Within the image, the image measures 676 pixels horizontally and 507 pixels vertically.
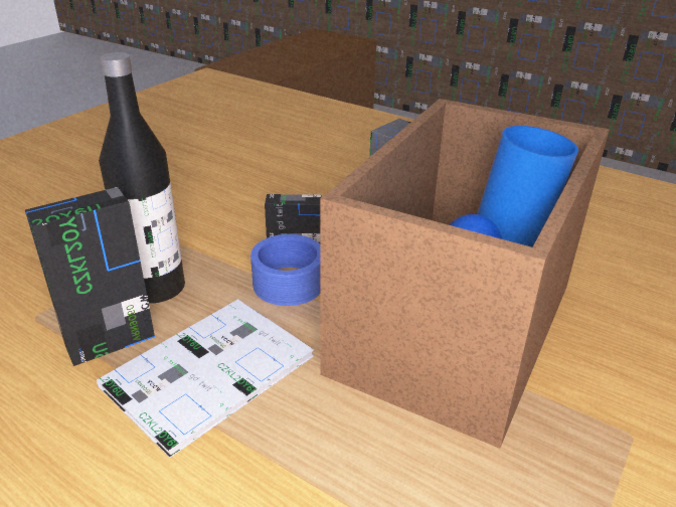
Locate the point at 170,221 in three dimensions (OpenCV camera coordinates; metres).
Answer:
(-0.203, -0.038, 0.753)

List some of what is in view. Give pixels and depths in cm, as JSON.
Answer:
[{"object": "mug", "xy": [526, 181], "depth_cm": 62.0}, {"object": "bottle", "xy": [141, 181], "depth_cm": 69.9}, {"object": "box", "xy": [293, 215], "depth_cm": 88.4}]

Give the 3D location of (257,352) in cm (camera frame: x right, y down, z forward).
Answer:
(-9.1, 11.1, 70.3)

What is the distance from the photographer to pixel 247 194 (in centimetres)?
103.9

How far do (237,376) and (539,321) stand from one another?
1.030 ft

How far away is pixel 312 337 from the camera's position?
74.2cm

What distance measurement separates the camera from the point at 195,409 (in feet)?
2.069

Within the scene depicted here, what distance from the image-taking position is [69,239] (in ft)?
2.030

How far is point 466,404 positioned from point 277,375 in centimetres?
20.1

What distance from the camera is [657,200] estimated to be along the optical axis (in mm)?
1040

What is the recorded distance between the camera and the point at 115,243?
649mm

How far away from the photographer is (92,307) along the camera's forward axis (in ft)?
2.195

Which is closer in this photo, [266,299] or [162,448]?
[162,448]

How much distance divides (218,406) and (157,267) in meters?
0.215

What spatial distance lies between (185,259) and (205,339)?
19.0 cm

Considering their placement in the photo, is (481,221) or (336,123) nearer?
(481,221)

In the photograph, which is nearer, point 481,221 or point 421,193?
point 481,221

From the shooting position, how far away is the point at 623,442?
2.045ft
